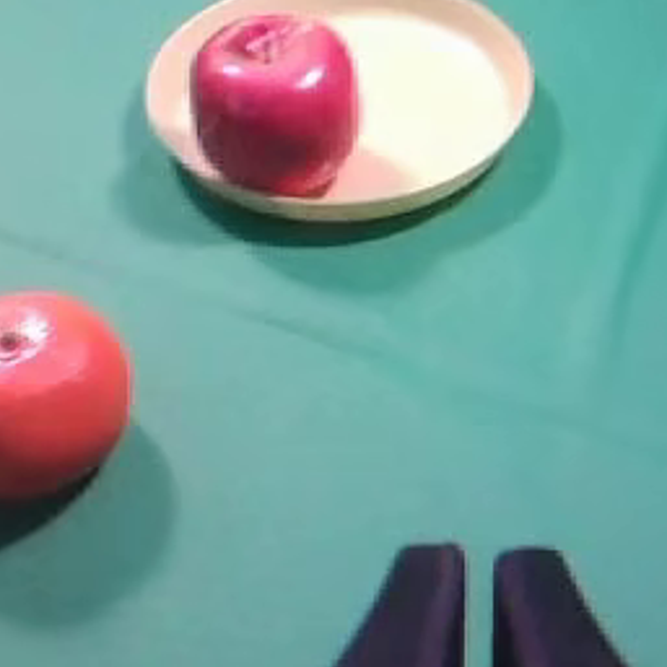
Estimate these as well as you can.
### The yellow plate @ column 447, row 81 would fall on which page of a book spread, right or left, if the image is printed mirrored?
left

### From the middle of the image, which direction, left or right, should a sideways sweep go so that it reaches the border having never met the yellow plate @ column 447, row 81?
left

